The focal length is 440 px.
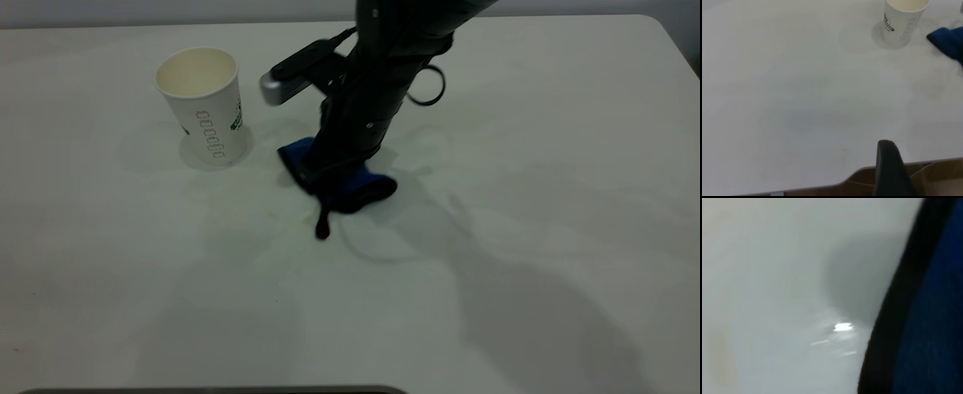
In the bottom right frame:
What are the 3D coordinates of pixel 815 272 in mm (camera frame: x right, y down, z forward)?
(-5, -8, 141)

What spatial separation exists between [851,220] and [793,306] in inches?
1.28

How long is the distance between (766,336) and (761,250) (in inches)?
1.10

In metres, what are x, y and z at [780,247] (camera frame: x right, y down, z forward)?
(-0.017, -0.016, 0.142)

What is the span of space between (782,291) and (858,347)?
1.20 inches

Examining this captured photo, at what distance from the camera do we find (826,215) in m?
0.141

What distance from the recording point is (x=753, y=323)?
0.142 m

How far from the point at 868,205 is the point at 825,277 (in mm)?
26

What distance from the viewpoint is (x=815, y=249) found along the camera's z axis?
141 mm

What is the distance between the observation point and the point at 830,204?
14.1cm

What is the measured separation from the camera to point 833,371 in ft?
0.461

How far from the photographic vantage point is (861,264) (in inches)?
5.52

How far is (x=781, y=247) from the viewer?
0.142 m

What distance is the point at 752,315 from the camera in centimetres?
14.2

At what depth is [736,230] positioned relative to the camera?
143 mm

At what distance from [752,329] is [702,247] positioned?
31mm

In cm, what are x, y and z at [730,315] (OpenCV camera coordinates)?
(-3.3, 0.6, 14.3)

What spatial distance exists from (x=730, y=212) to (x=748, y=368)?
51 millimetres
